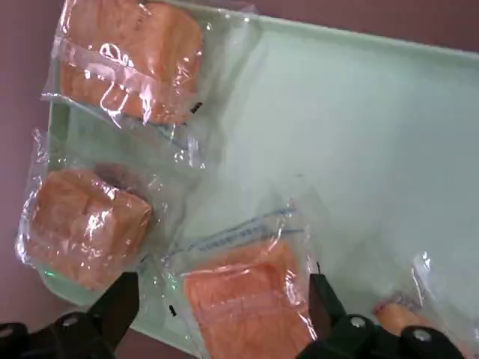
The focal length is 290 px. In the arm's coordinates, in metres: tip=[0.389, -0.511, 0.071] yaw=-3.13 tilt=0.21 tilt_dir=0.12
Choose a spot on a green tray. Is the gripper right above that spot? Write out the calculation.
Green tray: pixel (355, 121)
Going straight down, the gripper lands at: (244, 246)
Offset right in the picture ≈ 0.072 m
Offset up in the picture ≈ 0.085 m
Picture right, in the arm's axes = (cos(yaw), sin(yaw)) = (cos(-3.13), sin(-3.13)) = (-1.000, -0.012)
Picture up, in the arm's axes = (-sin(yaw), cos(yaw)) = (0.012, -1.000)
Move = offset right × picture right + offset up × picture up = 0.072 × (-1.000, -0.012) + 0.085 × (0.012, -1.000) = (-0.071, -0.086) m
Goal = tip + move = (0.389, -0.511) + (-0.071, -0.086) = (0.318, -0.597) m
Distance to move = √((-0.071)² + (-0.086)²) = 0.112 m
Lined up (within 0.02 m)? 0.112 ≥ 0.02, so no
